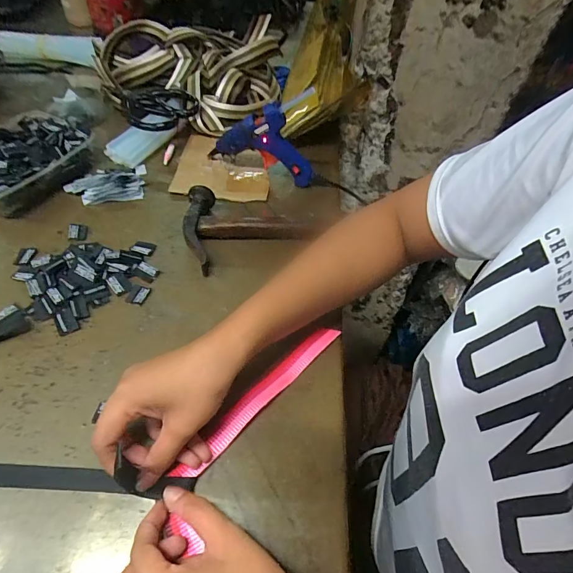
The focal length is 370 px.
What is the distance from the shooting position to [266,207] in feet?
1.64

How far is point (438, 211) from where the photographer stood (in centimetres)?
30.8

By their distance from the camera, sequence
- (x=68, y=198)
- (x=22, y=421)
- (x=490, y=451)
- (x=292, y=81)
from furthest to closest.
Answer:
(x=292, y=81) > (x=68, y=198) > (x=22, y=421) > (x=490, y=451)

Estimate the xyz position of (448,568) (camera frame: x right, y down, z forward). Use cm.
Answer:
(8.9, 15.5, 19.1)

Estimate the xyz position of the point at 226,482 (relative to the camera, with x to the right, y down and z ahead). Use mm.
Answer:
(-47, 153, 276)

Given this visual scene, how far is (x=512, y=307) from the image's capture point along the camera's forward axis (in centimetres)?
21.3

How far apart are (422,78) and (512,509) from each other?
1.588 feet

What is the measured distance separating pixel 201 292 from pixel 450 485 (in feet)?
0.95

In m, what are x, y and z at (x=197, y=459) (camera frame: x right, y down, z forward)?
(-0.068, 0.134, 0.273)

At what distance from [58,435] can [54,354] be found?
0.08m

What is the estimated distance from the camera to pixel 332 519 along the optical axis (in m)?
0.26

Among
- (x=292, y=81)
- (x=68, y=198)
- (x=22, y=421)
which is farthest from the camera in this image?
(x=292, y=81)

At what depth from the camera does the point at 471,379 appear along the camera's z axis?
21.6 cm

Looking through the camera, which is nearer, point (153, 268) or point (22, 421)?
point (22, 421)

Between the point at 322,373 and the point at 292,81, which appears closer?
the point at 322,373

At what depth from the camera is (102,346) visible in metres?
0.34

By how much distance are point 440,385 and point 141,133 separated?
50.4 centimetres

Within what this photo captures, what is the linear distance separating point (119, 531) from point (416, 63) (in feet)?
1.87

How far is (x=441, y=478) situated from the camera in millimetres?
213

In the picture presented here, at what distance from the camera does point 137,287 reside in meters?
0.39

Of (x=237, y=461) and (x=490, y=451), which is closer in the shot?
(x=490, y=451)

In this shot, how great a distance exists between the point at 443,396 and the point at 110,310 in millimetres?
313

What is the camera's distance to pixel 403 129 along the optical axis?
1.772 ft
